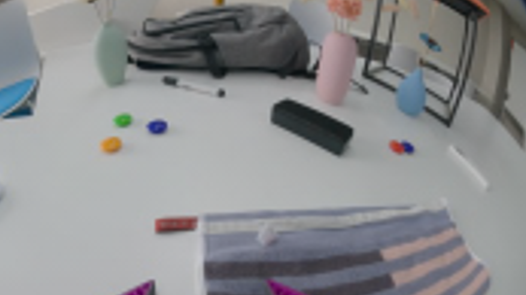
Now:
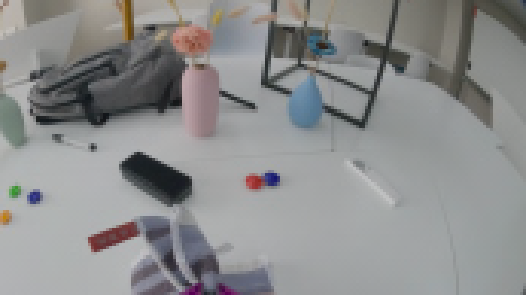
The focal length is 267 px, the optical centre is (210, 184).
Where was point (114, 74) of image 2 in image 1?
[238, 29]
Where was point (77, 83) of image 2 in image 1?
[195, 31]
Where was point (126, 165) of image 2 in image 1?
[281, 108]
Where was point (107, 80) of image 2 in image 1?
[233, 34]
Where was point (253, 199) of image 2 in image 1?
[400, 160]
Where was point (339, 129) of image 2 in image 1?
[433, 123]
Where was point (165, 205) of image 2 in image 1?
[331, 153]
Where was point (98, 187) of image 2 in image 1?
[243, 127]
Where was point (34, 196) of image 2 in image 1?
[156, 126]
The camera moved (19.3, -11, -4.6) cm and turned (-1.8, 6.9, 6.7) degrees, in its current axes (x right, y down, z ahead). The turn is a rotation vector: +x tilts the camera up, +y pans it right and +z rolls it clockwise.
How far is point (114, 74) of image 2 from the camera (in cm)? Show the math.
Same point in image 1: (238, 29)
Lens distortion: too large to triangulate
Depth ~ 58.5 cm
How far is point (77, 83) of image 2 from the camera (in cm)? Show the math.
Same point in image 1: (195, 31)
Lens distortion: too large to triangulate
Depth ~ 56.6 cm
